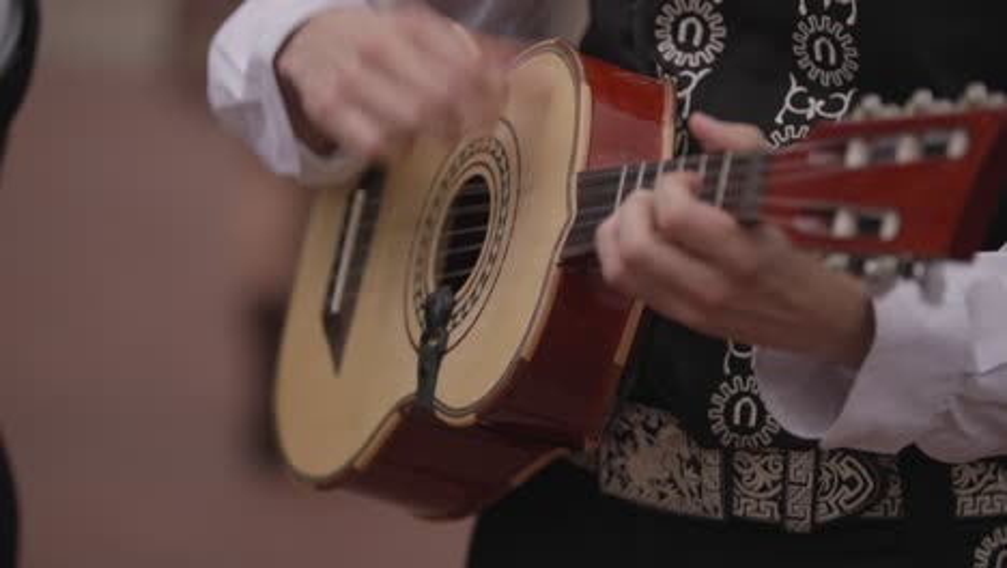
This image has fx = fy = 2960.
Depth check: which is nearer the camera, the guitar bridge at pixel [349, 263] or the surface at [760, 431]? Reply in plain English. Of the surface at [760, 431] and the guitar bridge at pixel [349, 263], the one nearer the lens is the surface at [760, 431].
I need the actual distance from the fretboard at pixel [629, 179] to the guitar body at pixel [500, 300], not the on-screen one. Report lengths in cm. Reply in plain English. From the fretboard at pixel [629, 179] to the guitar body at pixel [500, 300] it is 12.7 centimeters.
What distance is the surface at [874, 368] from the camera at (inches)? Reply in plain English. From the viewpoint of this photo, the surface at [874, 368] is 54.0 inches away.
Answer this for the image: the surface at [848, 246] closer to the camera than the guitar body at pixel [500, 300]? Yep.
